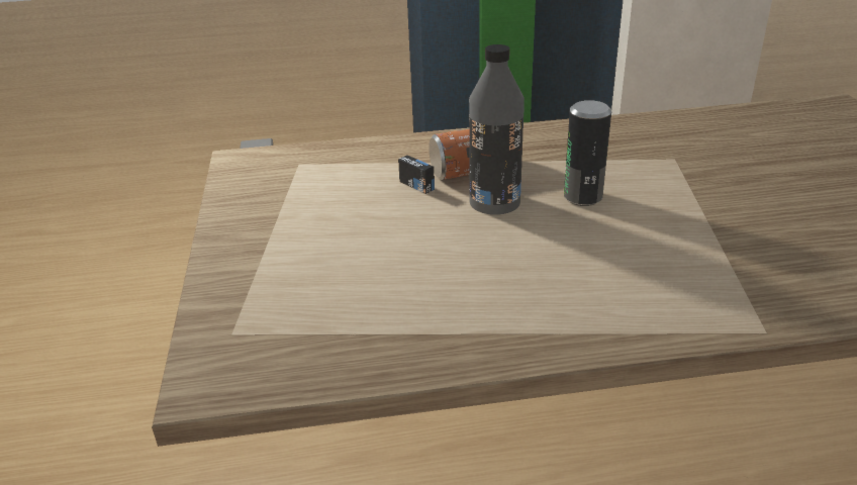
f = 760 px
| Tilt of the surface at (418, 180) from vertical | 0 deg |
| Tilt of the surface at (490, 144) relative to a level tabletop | 90 deg |
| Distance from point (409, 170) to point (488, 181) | 0.136m |
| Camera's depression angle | 33 deg |
